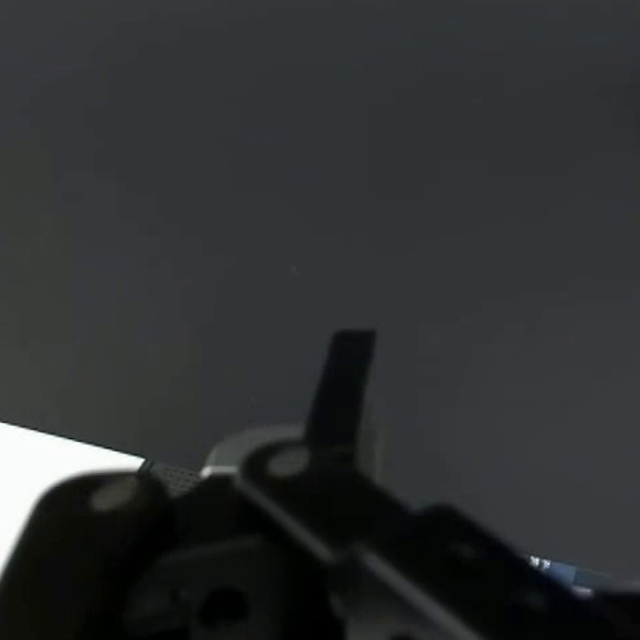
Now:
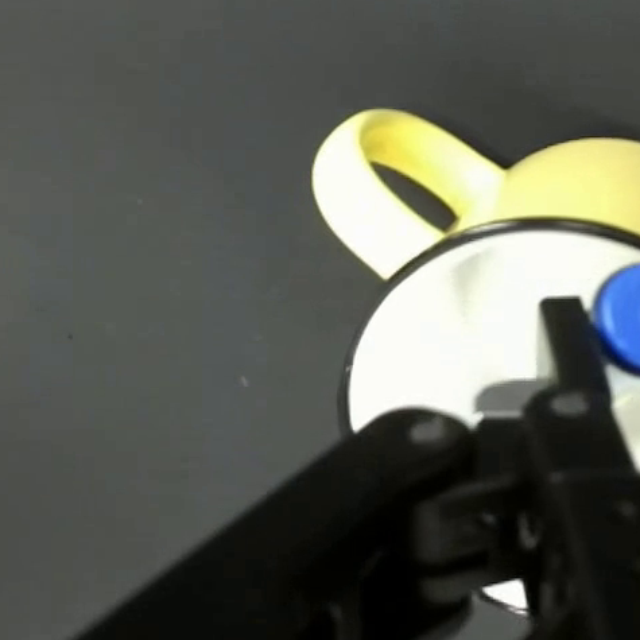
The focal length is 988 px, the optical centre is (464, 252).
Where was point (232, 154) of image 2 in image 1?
[638, 80]
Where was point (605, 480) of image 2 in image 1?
on the gripper
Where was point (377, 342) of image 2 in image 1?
out of view
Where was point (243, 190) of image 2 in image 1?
out of view
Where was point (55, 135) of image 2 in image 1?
[525, 103]
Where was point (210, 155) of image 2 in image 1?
[625, 85]
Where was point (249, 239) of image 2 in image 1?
out of view
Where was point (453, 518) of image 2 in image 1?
on the gripper
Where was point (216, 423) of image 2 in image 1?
out of view
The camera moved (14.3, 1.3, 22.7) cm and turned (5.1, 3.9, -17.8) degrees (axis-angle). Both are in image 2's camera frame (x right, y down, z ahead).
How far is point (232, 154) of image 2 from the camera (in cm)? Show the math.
Match in image 1: (638, 80)
Lens distortion: small
With the camera's turn undone = (638, 80) rotated by (-5.1, -3.9, 17.8) degrees = (599, 219)
Parallax in x = 599 - 232 = 367 px
Pixels from centre = 599 - 464 = 135 px
Depth = (focal length * move right - pixels from centre * move ahead) / parallax = (988 * 14.3 - 135 * 22.7) / 367 = (14128.4 - 3064.5) / 367 = 11063.9 / 367 = 30.1 cm
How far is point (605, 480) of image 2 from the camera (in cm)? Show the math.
Match in image 1: it moves with the camera, so can't triangulate
Depth by eye ~ 10.4 cm
